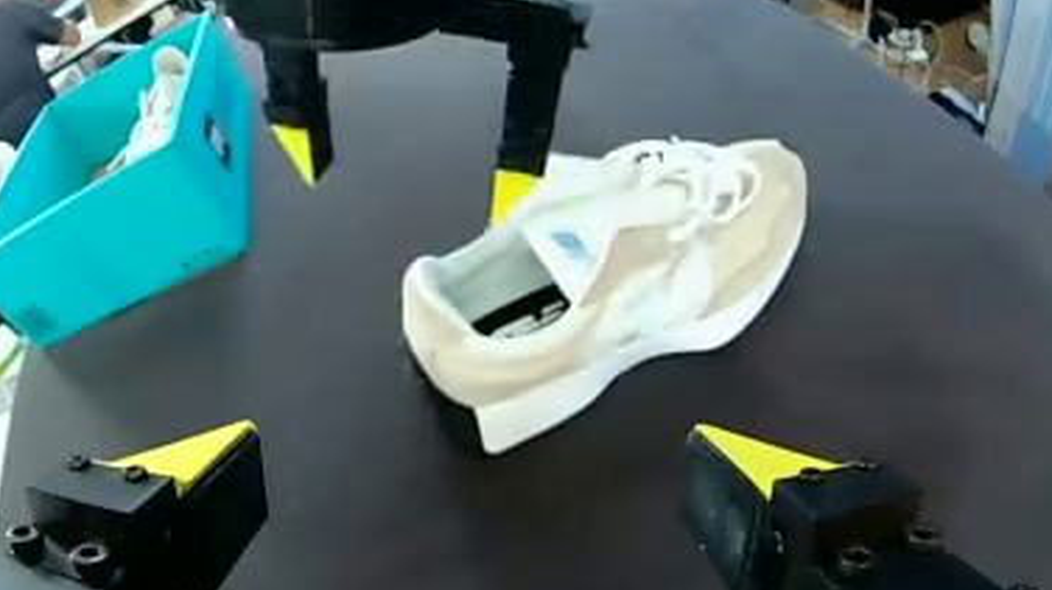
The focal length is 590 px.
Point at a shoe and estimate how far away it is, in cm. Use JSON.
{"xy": [636, 258], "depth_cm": 29.1}
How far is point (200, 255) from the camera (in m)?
0.525
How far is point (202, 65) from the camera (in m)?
0.610
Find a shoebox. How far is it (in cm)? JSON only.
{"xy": [76, 239], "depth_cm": 46.4}
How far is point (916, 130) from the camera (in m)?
0.416
